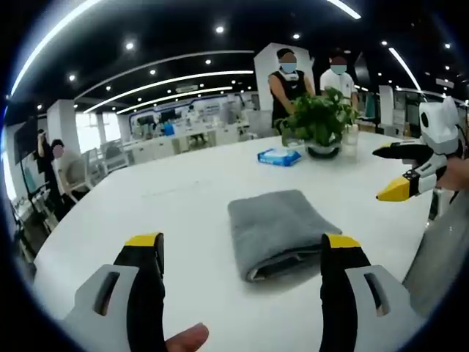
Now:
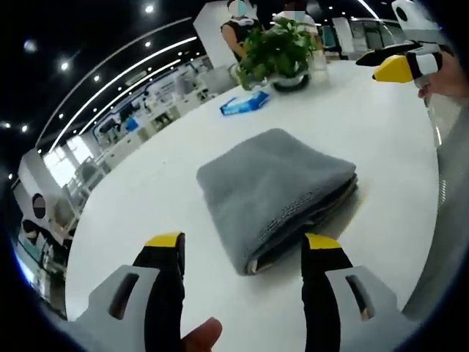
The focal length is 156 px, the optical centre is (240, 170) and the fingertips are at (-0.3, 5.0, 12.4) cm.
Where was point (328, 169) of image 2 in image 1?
[324, 229]
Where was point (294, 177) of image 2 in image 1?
[298, 227]
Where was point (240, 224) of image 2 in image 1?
[253, 247]
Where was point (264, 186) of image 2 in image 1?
[277, 227]
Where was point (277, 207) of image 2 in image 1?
[281, 242]
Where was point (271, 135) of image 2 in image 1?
[292, 194]
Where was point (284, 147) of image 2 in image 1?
[299, 205]
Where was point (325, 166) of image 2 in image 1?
[322, 227]
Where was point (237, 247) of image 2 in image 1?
[245, 261]
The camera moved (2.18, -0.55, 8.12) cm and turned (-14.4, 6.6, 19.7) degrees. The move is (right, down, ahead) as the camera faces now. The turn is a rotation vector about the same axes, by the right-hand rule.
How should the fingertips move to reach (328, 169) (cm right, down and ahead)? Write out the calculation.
Same point in image 1: (324, 229)
Lens distortion: too large to triangulate
Estimated depth ≈ 15.3 cm
Right of the camera ≈ 9.8 cm
Down from the camera ≈ -0.2 cm
Offset = (right, down, depth) − fingertips = (9.8, -0.2, 15.3) − (-0.3, 5.0, 12.4) = (10.1, -5.2, 2.9) cm
Between the fingers? no
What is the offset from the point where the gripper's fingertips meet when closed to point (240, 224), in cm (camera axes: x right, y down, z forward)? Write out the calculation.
Same point in image 1: (253, 247)
Lens distortion: too large to triangulate
Estimated depth ≈ 14.3 cm
Right of the camera ≈ 0.1 cm
Down from the camera ≈ 5.2 cm
Offset = (right, down, depth) − fingertips = (0.1, 5.2, 14.3) − (-0.3, 5.0, 12.4) = (0.4, 0.2, 1.9) cm
Between the fingers? no
